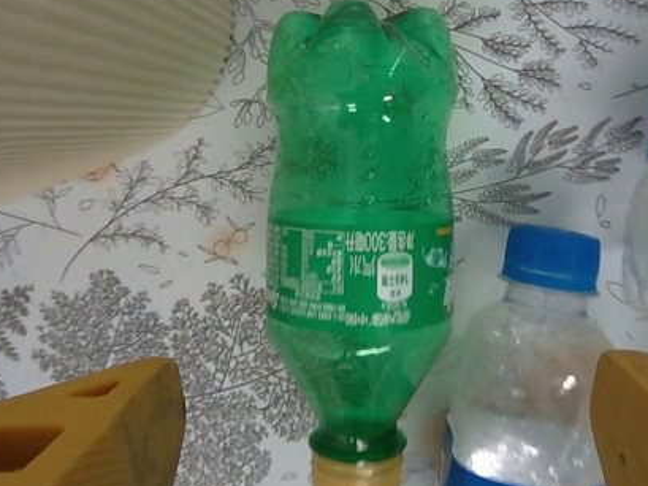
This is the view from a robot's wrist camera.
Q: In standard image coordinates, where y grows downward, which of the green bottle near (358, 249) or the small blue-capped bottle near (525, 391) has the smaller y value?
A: the green bottle
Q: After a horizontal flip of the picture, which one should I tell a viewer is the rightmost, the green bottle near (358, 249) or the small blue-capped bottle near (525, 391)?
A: the green bottle
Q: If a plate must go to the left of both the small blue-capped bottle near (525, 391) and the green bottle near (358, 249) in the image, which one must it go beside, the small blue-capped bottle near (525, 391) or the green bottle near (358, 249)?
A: the green bottle
